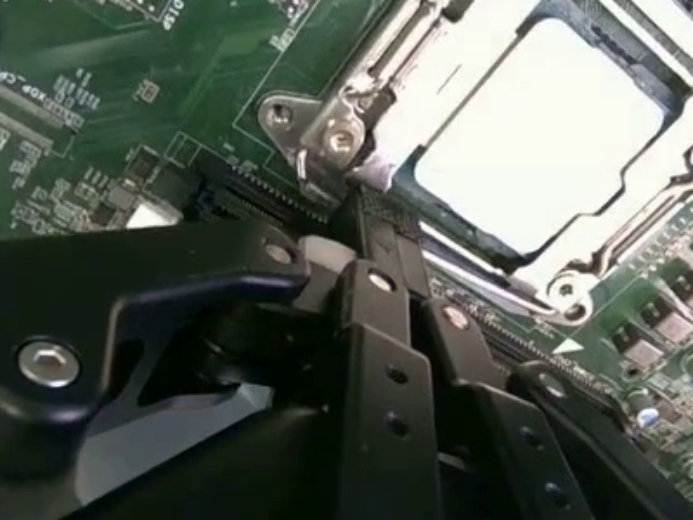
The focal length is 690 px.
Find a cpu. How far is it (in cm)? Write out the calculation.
Position in the image: (541, 146)
Endpoints: (473, 224), (615, 62)
Apparent size = sqrt((615 - 473)**2 + (224 - 62)**2) = 215 px
Actual size ~ 4.4 cm
Distance from the camera = focal length * actual size / apparent size = 690 * 4.4 / 215 = 14.1 cm
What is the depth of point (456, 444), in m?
0.100
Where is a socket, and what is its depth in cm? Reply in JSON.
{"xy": [584, 103], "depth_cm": 14.2}
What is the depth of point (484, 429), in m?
0.095
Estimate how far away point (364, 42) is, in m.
0.139
